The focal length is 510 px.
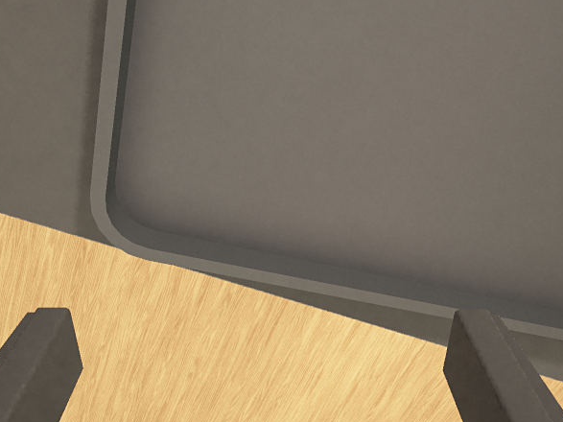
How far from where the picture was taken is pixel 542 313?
24.7 centimetres

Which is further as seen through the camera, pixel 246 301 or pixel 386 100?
pixel 246 301

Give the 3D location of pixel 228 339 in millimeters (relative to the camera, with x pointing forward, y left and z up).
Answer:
(1325, 137, -335)

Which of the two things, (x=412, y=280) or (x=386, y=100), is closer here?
(x=386, y=100)

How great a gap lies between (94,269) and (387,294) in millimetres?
1104

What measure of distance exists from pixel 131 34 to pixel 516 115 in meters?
0.152

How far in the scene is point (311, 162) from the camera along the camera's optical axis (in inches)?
8.30

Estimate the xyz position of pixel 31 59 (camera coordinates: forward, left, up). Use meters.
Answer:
(0.190, 0.095, 0.057)

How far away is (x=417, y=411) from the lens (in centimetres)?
147.5

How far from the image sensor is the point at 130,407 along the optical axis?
1.430m

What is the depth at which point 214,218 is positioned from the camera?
22.2 cm

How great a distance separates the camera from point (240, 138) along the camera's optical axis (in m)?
0.205

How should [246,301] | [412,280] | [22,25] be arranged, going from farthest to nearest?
1. [246,301]
2. [412,280]
3. [22,25]

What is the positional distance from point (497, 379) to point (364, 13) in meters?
0.143

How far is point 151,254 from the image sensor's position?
21.2cm

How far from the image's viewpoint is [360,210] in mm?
222

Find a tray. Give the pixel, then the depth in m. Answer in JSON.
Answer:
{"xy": [403, 140], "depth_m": 0.208}

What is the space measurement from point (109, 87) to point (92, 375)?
1.363m
